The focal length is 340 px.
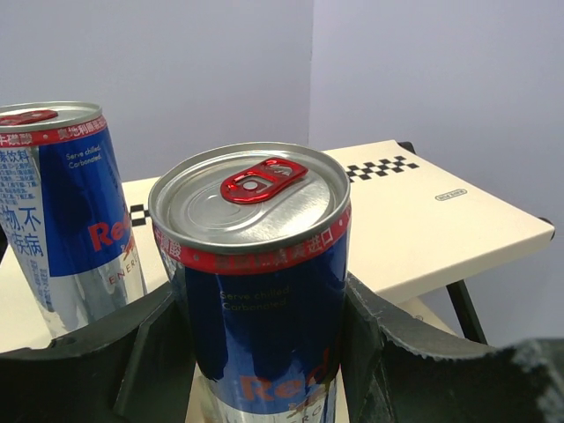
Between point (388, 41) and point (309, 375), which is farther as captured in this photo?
point (388, 41)

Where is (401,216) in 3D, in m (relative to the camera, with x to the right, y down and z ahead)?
(0.112, 0.002, 0.339)

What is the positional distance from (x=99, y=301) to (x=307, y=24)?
0.609 m

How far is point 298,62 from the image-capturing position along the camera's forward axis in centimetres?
64.8

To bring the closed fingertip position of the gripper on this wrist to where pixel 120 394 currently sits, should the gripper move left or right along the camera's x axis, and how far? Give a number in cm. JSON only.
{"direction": "left", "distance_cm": 2.5}

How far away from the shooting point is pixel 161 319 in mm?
91

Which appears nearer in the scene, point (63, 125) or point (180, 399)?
point (180, 399)

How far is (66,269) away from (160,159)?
18.71 inches

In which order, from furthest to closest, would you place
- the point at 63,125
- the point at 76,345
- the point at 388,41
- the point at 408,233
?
the point at 388,41
the point at 408,233
the point at 63,125
the point at 76,345

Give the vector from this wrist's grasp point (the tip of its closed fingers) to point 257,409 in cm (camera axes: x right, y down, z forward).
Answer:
(-0.1, 3.6, -4.3)

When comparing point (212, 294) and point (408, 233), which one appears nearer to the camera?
point (212, 294)

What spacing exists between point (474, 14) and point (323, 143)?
0.346m

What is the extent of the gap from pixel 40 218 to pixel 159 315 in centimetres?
9.1

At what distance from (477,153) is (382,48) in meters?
0.222

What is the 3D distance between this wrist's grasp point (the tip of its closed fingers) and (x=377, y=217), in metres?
0.213

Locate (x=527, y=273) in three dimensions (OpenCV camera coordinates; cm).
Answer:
(37.8, 9.3, 53.5)

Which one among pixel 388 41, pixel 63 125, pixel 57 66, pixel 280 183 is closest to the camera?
pixel 280 183

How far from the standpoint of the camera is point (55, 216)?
14.5cm

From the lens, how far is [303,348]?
92 millimetres

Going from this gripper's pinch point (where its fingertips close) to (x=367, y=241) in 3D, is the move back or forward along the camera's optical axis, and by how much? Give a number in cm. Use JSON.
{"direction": "forward", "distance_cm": 15.3}

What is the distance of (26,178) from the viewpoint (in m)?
0.135

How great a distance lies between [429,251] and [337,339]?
8.33 inches

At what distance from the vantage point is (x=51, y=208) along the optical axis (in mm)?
143

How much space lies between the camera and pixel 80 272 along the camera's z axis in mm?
160

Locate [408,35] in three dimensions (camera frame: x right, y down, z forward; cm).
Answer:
(18.1, -26.7, 50.9)

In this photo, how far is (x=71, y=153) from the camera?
5.50 inches

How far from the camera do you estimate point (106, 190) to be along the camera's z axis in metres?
0.158
